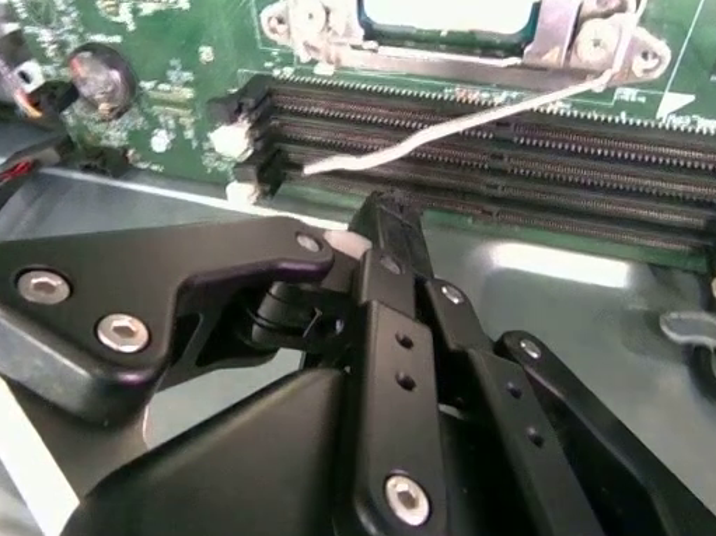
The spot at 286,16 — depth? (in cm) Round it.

15 centimetres

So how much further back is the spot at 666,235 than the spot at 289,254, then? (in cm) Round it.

5 centimetres

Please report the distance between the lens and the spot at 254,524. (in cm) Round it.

6 centimetres

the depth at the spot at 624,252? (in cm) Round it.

17 centimetres

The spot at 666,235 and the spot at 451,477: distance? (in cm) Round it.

11 centimetres

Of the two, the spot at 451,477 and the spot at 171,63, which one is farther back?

the spot at 171,63

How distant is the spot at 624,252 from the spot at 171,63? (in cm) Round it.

15 centimetres

